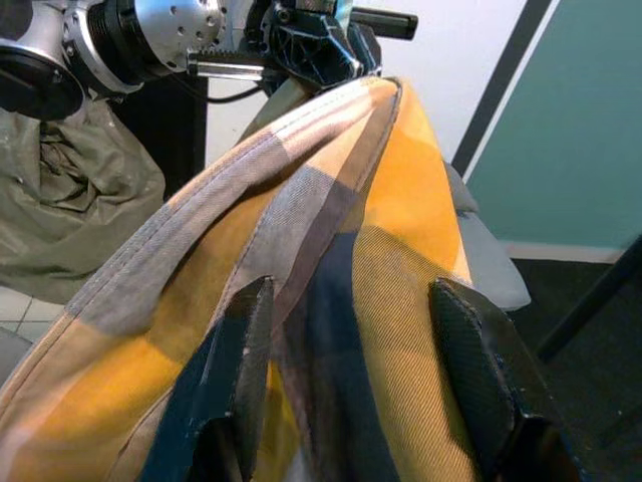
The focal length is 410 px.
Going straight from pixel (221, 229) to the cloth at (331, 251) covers 1.4 in.
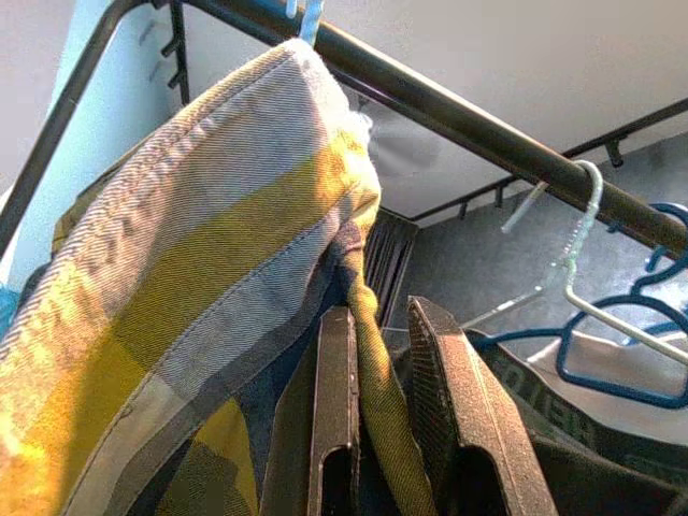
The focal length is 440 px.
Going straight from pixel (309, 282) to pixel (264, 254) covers 0.5 in.
